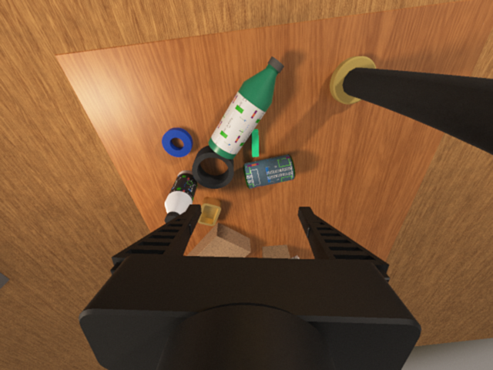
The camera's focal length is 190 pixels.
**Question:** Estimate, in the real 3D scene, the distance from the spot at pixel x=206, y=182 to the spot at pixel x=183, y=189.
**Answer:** 6.3 centimetres

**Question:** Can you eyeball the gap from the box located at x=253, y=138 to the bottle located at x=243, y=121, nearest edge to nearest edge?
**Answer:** 0.8 centimetres

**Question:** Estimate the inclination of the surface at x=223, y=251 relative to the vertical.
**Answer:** 90°

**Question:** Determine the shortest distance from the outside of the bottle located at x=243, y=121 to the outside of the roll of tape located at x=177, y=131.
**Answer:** 4.5 centimetres

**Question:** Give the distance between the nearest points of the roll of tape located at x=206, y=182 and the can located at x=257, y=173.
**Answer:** 2.3 centimetres

